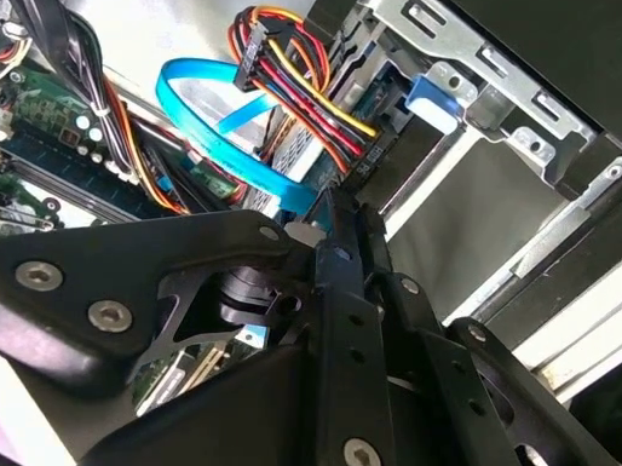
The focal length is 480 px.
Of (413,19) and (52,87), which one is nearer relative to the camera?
(413,19)

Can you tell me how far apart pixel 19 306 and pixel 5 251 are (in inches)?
0.48

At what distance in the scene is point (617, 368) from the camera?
0.70m

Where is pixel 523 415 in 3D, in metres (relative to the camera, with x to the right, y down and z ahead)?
(0.045, 0.039, 0.099)

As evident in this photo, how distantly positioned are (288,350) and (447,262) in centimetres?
18.3

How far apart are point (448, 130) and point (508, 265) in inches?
2.24

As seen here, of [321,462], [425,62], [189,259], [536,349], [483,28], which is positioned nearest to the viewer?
[321,462]

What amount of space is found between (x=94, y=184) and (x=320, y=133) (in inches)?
7.55

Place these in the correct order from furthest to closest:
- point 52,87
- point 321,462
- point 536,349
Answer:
1. point 536,349
2. point 52,87
3. point 321,462

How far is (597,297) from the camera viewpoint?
39.7cm

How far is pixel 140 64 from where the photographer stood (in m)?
0.30

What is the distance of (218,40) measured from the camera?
294mm

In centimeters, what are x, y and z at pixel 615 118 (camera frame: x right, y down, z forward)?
(8.7, -3.3, 13.7)

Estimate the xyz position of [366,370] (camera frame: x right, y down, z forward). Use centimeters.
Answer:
(0.9, 2.3, 7.9)

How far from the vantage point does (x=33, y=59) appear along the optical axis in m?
0.29

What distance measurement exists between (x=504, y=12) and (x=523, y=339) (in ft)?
0.39

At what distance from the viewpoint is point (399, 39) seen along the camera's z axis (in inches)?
6.32

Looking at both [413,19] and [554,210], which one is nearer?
[413,19]

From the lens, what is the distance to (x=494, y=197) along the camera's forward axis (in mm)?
235

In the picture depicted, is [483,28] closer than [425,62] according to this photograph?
Yes

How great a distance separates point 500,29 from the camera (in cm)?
12.5

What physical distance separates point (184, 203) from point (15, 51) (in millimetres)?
121

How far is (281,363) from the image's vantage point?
8.2 centimetres
